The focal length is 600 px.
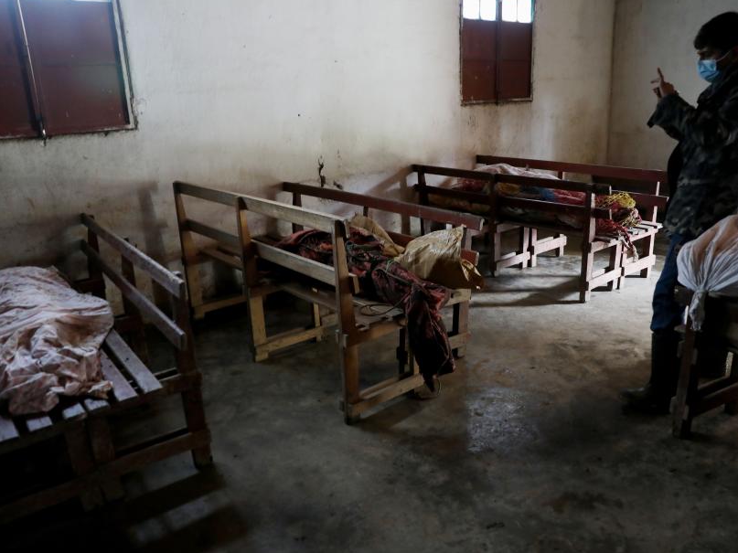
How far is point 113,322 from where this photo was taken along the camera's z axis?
10.9 ft

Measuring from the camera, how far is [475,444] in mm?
2942

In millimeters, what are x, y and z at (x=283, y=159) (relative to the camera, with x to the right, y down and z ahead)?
(-710, -982, 5024)

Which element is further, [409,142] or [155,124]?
[409,142]

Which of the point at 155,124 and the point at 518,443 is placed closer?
the point at 518,443

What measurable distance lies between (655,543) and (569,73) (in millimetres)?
6074

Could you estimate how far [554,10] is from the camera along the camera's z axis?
670 cm

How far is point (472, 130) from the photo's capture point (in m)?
6.33

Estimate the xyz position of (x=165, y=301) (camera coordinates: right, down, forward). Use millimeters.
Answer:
(-1549, 188, 4613)

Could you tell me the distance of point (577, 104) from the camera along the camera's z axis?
23.8 feet

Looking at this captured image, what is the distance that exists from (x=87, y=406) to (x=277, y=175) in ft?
9.61

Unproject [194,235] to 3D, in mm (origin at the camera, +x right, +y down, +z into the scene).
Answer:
(-1362, -322, 4721)

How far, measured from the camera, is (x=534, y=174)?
5.68 meters

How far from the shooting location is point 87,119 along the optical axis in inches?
161

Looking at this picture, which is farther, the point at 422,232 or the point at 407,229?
the point at 407,229

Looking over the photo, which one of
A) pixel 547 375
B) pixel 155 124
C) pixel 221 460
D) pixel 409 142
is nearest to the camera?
pixel 221 460

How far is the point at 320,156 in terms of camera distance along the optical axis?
5.23 metres

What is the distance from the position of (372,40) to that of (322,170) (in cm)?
126

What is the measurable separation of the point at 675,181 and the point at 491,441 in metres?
1.68

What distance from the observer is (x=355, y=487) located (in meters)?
2.67

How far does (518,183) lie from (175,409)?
131 inches

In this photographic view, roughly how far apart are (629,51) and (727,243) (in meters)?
5.86

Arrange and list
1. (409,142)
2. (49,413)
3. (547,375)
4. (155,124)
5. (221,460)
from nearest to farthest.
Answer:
1. (49,413)
2. (221,460)
3. (547,375)
4. (155,124)
5. (409,142)
